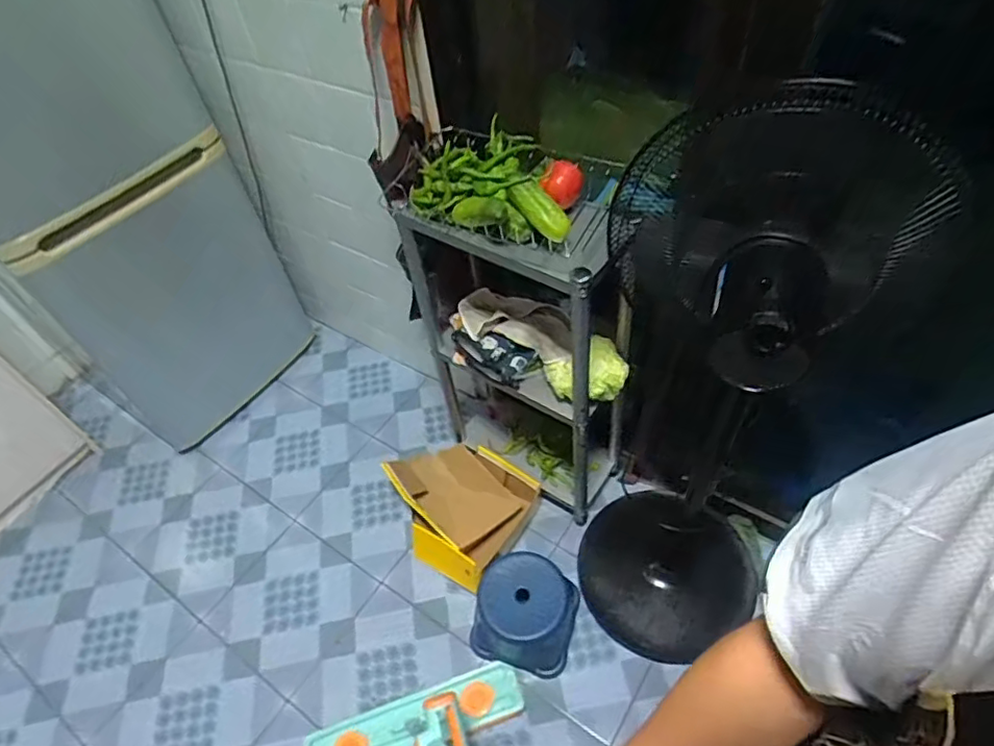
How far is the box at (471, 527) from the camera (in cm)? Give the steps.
Edges: (384, 462), (513, 546)
Real span ~ 36.4 cm
Apparent span = sqrt((513 - 384)**2 + (546 - 462)**2) = 154 px
Focal length ~ 600 px
Distance = focal length * real span / apparent span = 600 * 36.4 / 154 = 141.8 cm
